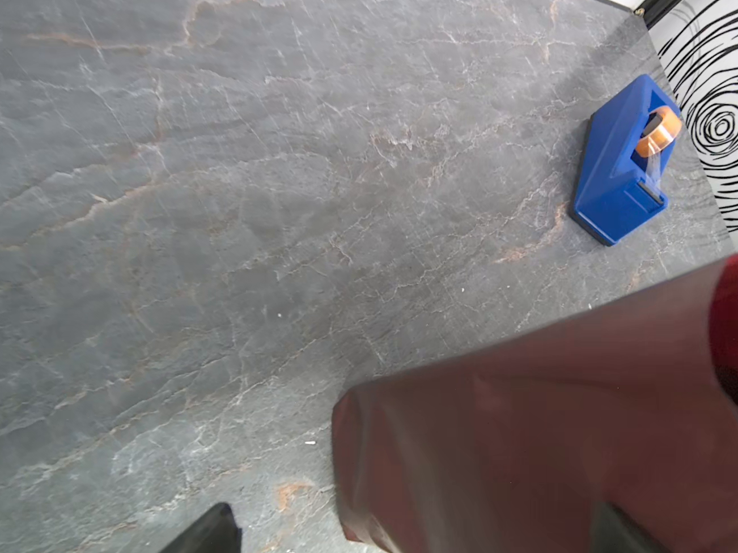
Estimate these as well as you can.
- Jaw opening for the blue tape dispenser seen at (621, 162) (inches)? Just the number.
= 3.1
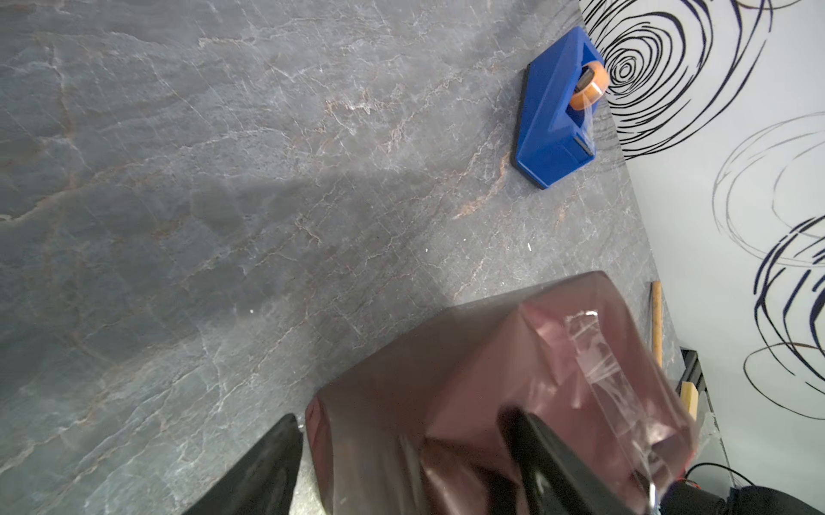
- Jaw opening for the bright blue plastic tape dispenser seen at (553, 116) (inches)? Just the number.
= 3.1
